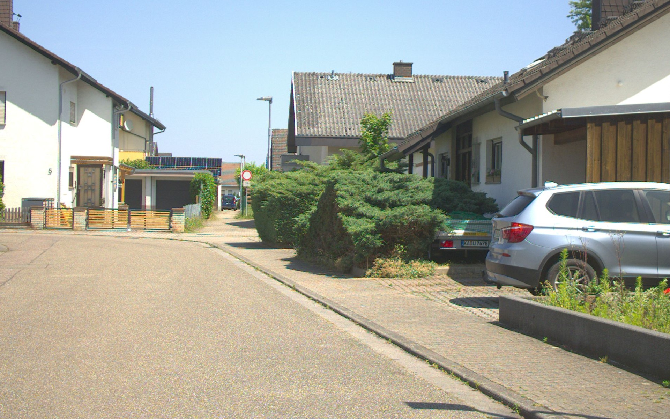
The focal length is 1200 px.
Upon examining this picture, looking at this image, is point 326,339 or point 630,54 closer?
point 326,339

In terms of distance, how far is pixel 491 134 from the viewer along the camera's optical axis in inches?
1131

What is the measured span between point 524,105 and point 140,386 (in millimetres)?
16826

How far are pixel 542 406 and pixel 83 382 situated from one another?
143 inches

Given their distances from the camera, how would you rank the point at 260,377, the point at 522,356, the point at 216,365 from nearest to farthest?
1. the point at 260,377
2. the point at 216,365
3. the point at 522,356

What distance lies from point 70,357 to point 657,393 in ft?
17.3

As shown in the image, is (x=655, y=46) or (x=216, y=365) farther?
(x=655, y=46)

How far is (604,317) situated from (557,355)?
618 mm

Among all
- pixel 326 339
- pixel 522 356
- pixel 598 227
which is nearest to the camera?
pixel 522 356

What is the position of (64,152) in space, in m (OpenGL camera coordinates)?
(-10.89, 2.13, -48.53)

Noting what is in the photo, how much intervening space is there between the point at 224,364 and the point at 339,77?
45.6 meters

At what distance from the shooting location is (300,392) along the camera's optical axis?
30.6 ft

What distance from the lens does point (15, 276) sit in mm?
21508

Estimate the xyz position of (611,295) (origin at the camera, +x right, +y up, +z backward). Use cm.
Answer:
(305, -98, -1309)

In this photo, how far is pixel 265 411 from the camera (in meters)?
8.48

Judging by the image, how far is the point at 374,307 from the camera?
1650 cm

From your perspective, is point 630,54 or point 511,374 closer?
point 511,374

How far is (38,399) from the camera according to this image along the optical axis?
8.74 m

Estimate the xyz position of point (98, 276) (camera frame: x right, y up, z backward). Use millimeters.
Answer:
(-4148, -1250, -21193)

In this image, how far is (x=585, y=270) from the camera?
51.4ft

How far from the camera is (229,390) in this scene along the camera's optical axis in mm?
9295

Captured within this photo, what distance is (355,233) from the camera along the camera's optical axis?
24137mm

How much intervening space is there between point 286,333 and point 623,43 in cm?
1099
